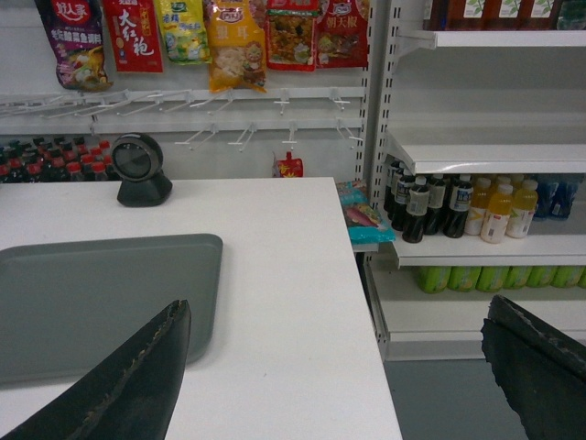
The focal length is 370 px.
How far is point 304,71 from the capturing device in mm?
1103

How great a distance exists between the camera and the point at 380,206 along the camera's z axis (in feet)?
4.373

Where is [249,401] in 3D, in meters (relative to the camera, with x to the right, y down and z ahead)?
(-0.048, 0.171, 0.351)

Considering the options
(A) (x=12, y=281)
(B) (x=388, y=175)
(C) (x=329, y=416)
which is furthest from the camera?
(B) (x=388, y=175)

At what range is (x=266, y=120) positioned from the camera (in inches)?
47.10

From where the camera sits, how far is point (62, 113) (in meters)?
1.160

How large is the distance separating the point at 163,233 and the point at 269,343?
31.1cm

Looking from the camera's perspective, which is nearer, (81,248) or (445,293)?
(81,248)

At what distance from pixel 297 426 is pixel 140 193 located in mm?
532

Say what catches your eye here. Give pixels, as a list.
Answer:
- tray [100, 294]
- floor [430, 393]
- white shelf [494, 151]

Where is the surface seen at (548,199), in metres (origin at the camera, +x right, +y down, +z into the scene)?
(0.829, -0.082, 1.211)

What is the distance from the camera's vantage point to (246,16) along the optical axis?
1.004 meters

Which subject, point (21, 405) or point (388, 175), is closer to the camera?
point (21, 405)

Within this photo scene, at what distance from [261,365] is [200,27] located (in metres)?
0.971

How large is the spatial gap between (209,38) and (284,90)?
0.258 m

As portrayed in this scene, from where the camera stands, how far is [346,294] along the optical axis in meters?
0.484

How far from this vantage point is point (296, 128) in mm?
1212

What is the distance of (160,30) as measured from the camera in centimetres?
103.0
